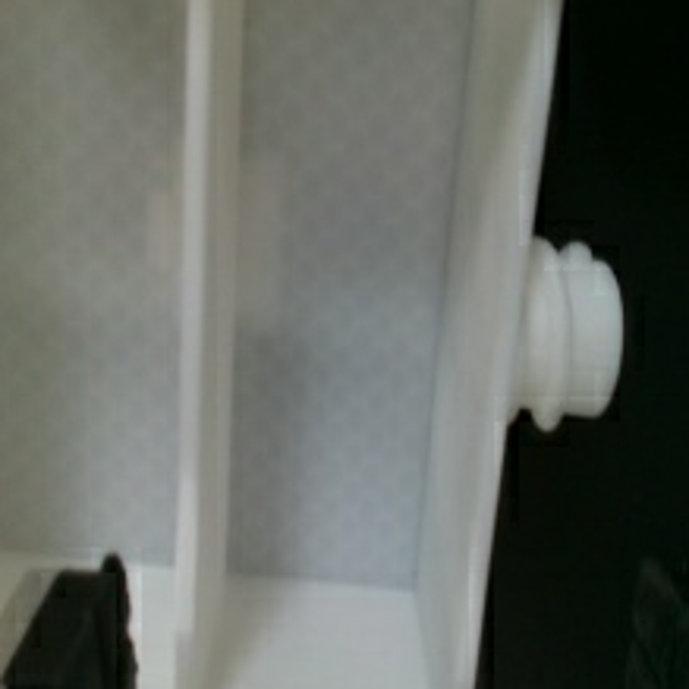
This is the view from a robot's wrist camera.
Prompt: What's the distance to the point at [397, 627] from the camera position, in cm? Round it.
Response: 14cm.

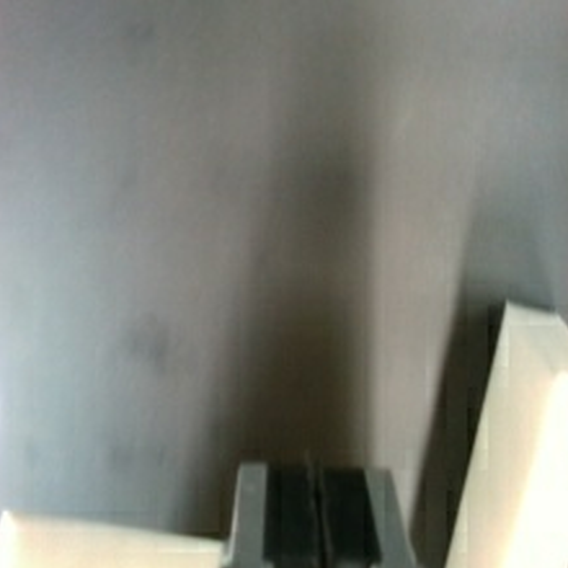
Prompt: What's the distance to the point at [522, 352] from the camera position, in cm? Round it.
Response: 13cm.

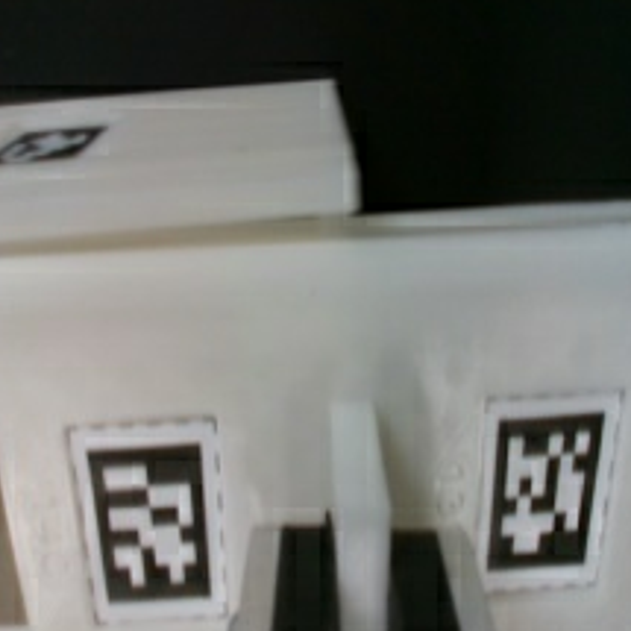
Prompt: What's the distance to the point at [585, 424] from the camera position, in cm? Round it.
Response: 11cm.

